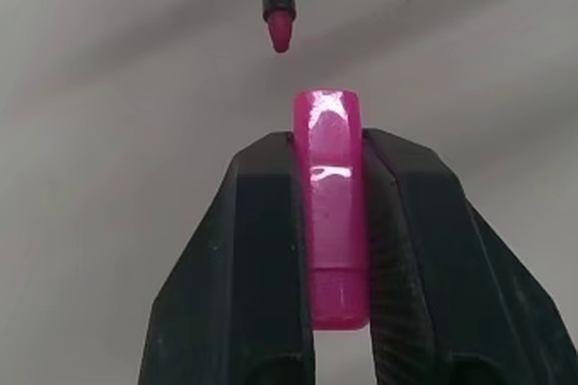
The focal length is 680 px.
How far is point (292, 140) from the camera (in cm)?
9.6
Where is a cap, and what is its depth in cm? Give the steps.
Position in the image: (328, 201)
Opposite edges: (323, 91), (346, 330)
Apparent size = sqrt((346 - 323)**2 + (330 - 91)**2) = 240 px
True size ~ 3.3 cm
Distance = focal length * true size / apparent size = 680 * 3.3 / 240 = 9.3 cm
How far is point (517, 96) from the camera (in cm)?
16.2
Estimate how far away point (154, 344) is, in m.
0.064
